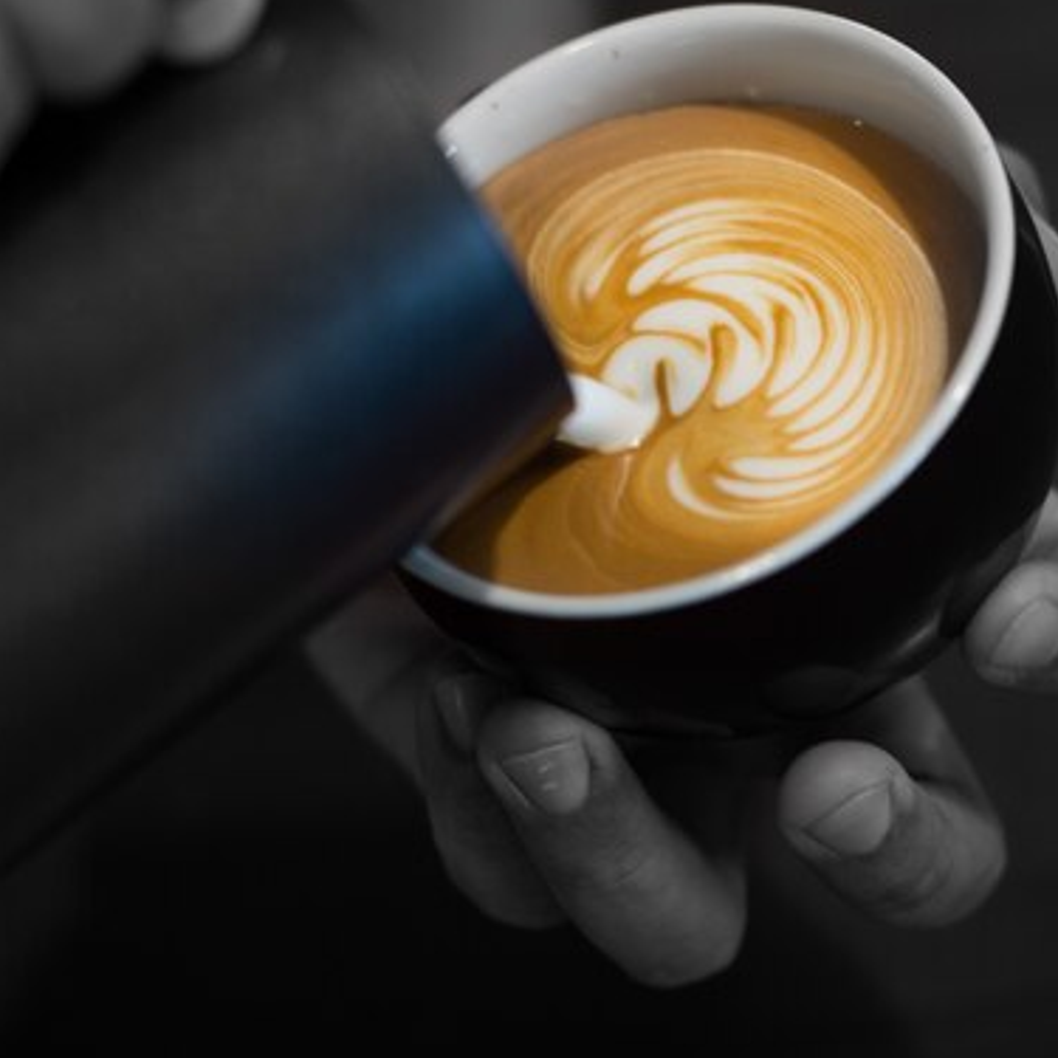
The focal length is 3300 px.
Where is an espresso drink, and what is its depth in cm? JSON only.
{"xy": [723, 337], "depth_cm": 51.2}
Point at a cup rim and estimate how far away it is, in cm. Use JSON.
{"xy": [923, 433], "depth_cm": 45.0}
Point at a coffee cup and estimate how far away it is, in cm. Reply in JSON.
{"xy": [867, 526], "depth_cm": 44.8}
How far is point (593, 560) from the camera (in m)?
0.487
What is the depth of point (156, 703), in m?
0.420
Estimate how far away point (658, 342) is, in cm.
51.5
